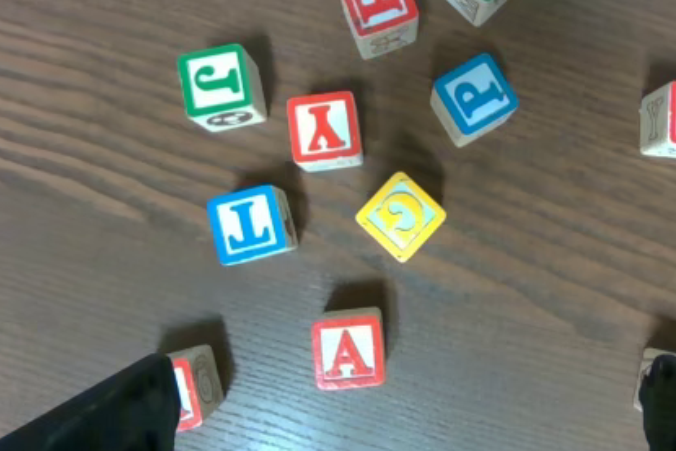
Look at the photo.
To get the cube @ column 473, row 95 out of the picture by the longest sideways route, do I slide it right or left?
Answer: left
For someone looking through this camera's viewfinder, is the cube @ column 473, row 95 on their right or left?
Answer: right
